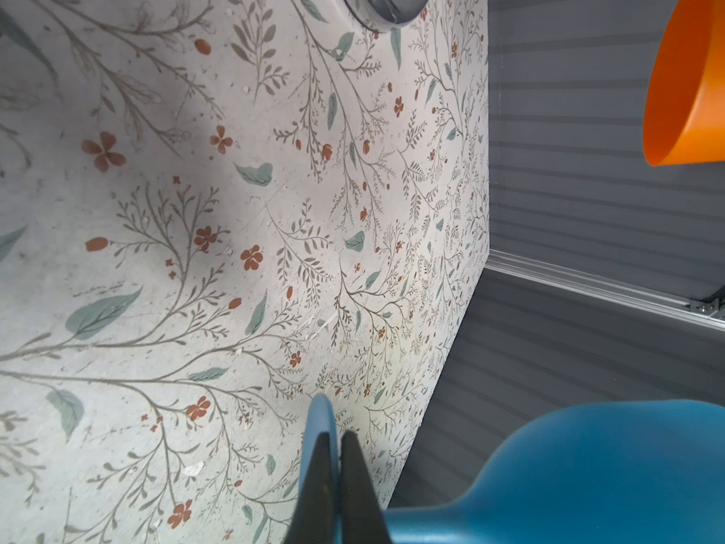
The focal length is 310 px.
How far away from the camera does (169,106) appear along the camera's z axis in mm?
136

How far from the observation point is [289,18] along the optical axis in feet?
0.580

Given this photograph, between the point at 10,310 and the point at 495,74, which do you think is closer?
the point at 10,310

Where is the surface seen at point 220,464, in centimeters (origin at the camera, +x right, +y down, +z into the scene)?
(-10.5, 13.2, 22.1)

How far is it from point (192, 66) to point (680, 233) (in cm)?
80.0

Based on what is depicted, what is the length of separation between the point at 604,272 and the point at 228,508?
881 mm

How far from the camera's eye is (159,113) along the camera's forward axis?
13.3 centimetres

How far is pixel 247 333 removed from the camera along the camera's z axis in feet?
0.695

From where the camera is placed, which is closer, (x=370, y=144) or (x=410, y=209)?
(x=370, y=144)

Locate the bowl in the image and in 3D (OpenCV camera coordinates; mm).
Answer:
(613, 475), at (75, 57, 102)

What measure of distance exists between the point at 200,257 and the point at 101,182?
0.186 ft

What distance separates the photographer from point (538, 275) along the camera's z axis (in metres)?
0.873

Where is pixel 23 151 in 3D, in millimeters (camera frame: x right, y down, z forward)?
(-119, -39, 100)

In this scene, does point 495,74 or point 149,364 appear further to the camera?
point 495,74

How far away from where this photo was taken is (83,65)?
0.108m

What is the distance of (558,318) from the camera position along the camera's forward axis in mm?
819

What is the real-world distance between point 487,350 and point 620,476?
780mm

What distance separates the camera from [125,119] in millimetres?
123
